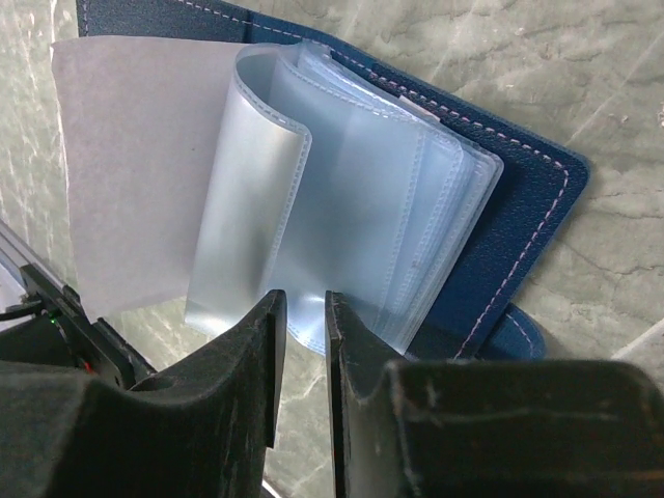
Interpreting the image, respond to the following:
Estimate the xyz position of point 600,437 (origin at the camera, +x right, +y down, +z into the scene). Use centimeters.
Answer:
(1.8, 1.3, 3.1)

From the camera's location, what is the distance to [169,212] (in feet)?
0.425

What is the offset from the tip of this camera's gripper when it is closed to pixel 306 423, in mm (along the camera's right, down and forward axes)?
(-3, 62, 56)

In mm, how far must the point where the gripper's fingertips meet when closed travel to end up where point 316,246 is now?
24

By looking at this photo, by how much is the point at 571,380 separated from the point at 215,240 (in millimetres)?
112

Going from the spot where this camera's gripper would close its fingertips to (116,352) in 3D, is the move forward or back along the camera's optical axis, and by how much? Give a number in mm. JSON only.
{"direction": "forward", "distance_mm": 194}

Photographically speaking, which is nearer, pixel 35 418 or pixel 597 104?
pixel 35 418

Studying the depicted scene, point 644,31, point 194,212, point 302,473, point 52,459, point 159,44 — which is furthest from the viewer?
point 302,473

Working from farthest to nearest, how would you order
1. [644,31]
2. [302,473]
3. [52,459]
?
1. [302,473]
2. [644,31]
3. [52,459]

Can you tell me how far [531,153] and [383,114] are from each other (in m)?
0.036

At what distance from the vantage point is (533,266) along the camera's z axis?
10.9 centimetres

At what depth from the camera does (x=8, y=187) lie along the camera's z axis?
403 millimetres

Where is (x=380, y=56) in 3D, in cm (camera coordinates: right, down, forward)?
(1.3, -5.1, 11.9)

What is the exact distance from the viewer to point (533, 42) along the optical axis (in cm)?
9.5

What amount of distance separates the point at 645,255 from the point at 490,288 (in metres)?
0.035

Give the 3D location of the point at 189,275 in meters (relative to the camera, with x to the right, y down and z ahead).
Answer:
(-0.047, 0.009, 0.146)

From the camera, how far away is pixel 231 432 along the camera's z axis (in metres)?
0.067

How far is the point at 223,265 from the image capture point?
5.37 inches

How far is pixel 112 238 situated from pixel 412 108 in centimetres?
8.9

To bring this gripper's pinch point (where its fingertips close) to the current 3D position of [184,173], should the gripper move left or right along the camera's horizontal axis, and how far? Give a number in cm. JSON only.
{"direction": "left", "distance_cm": 3.3}

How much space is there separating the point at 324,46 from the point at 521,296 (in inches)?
3.39

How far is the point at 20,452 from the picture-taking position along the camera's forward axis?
0.097 feet

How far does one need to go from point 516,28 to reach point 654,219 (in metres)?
0.049

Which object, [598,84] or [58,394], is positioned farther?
[598,84]

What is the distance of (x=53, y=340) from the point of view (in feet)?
1.208

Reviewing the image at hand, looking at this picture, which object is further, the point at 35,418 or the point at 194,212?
the point at 194,212

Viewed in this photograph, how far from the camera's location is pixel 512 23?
0.097 meters
